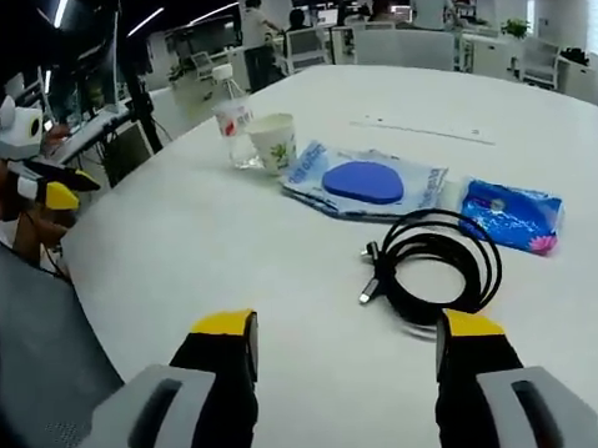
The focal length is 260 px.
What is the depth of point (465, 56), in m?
2.434
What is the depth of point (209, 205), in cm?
36.1
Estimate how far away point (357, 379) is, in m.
0.166
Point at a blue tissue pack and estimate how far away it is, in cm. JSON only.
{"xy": [512, 216], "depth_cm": 26.2}
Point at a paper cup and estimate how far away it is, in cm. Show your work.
Position in the image: (271, 140)
Opposite edges: (256, 153), (294, 134)
Apparent size = √((294 - 256)² + (153 - 134)²) = 42 px
Real size ≈ 6.2 cm
Distance = focal length · real size / apparent size = 260 · 6.2 / 42 = 38.4 cm
